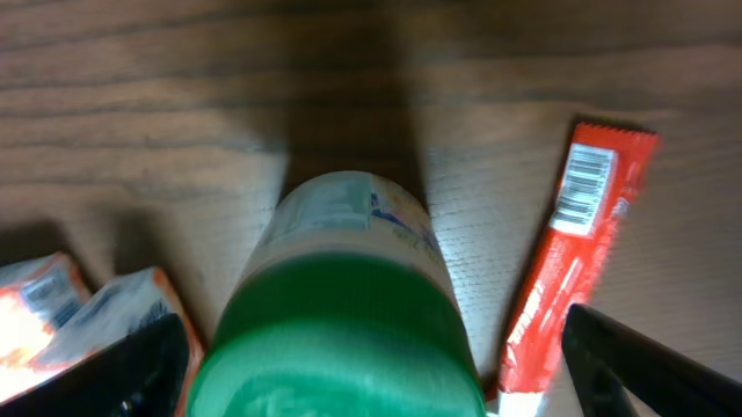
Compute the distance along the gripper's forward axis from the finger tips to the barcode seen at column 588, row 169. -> 5.8 cm
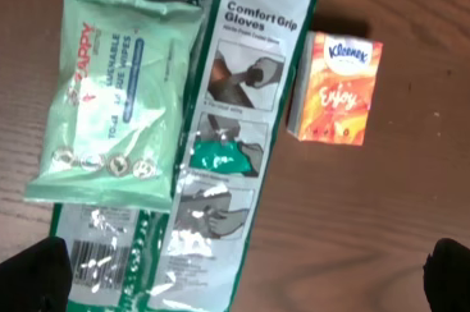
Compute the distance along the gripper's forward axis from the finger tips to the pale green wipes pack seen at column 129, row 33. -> 15.2 cm
